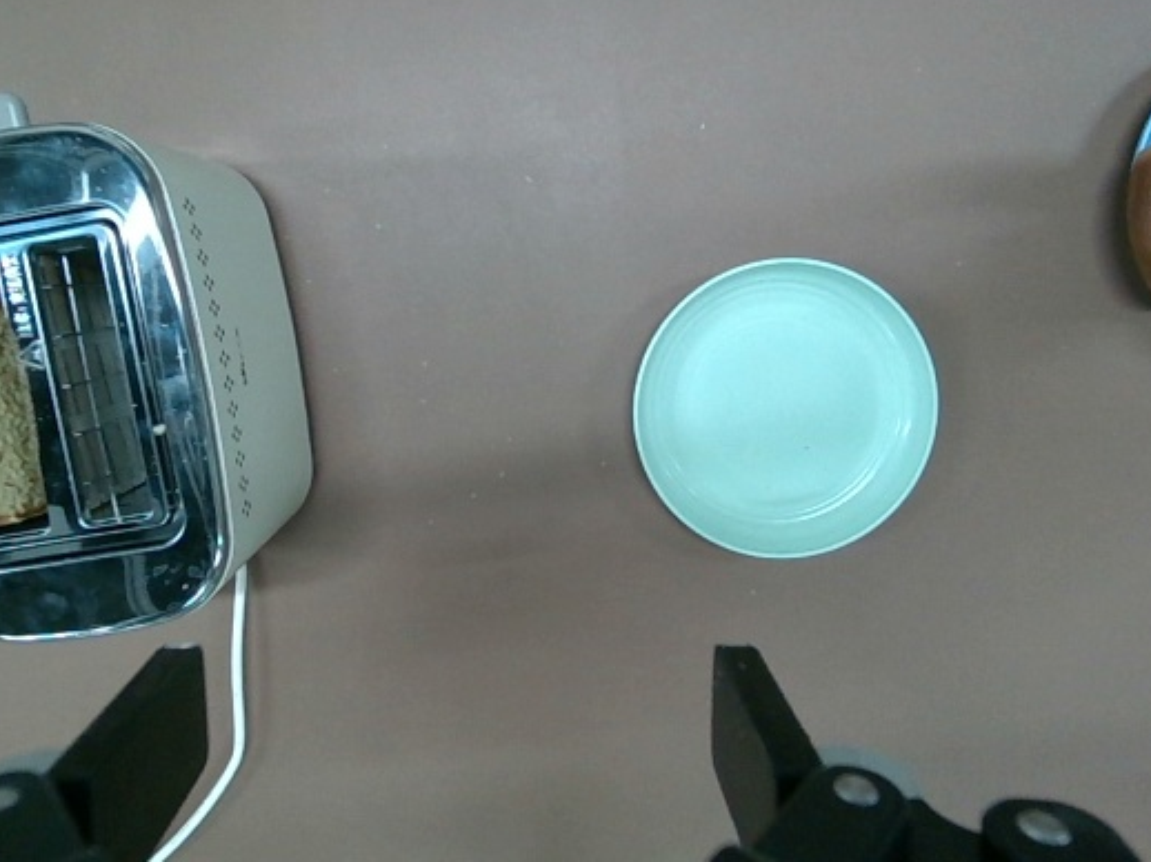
Input: Turning the picture 90 degrees anticlockwise into portrait, which half would hold the toaster, the bottom or top?
Output: Bottom
Input: If the image were rotated 180 degrees, which side would the toaster be on, right or left?
Output: Right
Input: If the right half of the photo were blacked out, could you still see the blue plate located at column 787, row 385?
Output: No
